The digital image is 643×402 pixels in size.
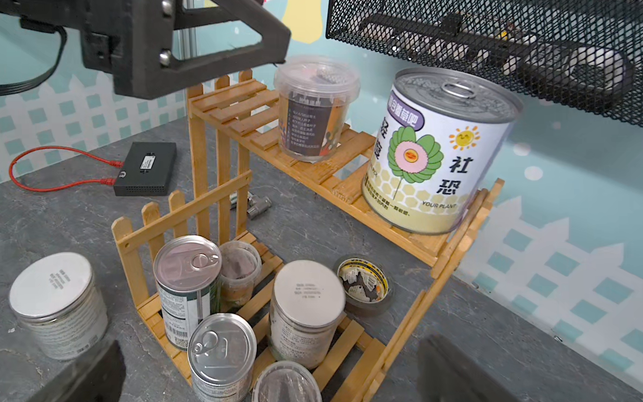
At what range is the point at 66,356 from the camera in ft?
1.166

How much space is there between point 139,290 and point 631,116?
21.35 inches

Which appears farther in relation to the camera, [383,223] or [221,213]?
[221,213]

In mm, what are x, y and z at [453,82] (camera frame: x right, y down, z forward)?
(89, -77, 231)

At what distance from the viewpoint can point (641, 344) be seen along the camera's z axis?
54.9 cm

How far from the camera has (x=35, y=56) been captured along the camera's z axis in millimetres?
532

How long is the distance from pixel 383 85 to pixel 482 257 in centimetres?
34.1

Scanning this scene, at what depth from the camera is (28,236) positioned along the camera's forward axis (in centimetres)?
46.6

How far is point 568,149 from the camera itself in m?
0.491

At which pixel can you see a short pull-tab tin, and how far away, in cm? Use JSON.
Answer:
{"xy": [223, 355], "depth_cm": 34.0}

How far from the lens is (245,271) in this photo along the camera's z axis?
42.4cm

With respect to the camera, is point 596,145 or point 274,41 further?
point 596,145

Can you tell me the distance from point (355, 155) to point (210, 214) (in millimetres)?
395

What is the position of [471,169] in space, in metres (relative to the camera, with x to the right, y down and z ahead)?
(0.087, -0.018, 0.204)

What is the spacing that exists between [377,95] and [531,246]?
341mm

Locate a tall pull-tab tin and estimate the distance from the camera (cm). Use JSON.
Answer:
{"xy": [188, 282], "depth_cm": 32.3}

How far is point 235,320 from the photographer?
1.211ft

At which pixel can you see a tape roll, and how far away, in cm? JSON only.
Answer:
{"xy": [366, 284], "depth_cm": 54.4}

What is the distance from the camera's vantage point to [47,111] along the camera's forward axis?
59.0 centimetres

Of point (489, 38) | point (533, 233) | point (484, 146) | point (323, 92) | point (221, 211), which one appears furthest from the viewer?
point (533, 233)

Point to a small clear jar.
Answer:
[239, 273]
